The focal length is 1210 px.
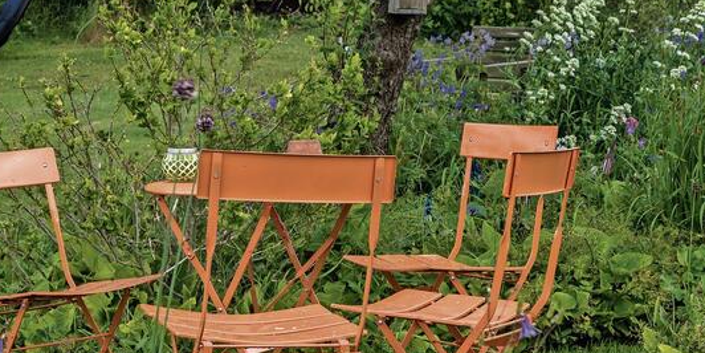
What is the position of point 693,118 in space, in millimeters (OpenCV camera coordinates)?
(1428, -241, 4994)

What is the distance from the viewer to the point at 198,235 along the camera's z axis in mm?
4875

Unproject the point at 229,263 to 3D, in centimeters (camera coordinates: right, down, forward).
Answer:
(-49, 35, 489)

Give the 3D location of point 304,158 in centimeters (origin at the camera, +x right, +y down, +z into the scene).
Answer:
(-13, -5, 319)

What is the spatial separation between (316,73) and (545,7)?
5410 millimetres

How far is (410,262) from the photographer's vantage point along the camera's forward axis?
417 cm

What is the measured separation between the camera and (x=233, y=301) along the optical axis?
4755mm

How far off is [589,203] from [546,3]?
14.7ft

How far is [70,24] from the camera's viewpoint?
13.2m

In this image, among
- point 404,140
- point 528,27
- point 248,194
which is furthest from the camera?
point 528,27

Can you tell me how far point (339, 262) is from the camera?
16.4 feet

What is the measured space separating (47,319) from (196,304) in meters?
0.55

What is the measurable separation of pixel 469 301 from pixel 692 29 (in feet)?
11.6

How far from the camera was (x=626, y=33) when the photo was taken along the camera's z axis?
6.78 meters

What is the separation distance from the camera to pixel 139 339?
4.55m

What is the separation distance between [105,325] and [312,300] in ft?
3.23

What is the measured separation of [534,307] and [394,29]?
2.38m

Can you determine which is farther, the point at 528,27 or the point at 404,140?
the point at 528,27

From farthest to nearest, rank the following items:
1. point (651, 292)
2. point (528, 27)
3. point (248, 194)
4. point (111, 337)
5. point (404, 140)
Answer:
point (528, 27) > point (404, 140) > point (651, 292) > point (111, 337) > point (248, 194)

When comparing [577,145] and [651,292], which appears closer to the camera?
[651,292]

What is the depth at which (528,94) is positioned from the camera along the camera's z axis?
643cm

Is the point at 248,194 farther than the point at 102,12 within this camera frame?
No

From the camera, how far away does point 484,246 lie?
201 inches
